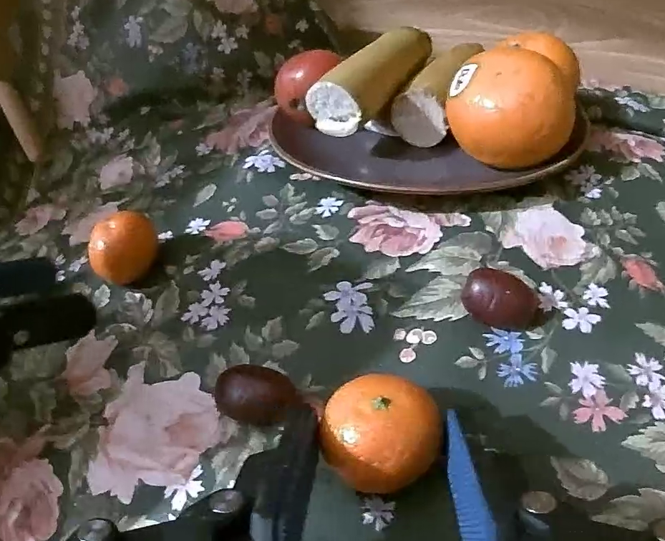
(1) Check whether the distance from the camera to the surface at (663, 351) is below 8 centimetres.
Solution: no
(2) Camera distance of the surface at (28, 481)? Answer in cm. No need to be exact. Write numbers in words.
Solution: thirteen centimetres
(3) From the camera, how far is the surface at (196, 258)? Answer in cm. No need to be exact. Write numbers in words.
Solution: twenty-one centimetres
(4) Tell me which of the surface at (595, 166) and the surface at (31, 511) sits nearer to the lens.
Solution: the surface at (31, 511)
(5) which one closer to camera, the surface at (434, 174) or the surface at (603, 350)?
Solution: the surface at (603, 350)
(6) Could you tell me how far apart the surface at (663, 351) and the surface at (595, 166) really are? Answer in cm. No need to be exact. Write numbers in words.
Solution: thirteen centimetres
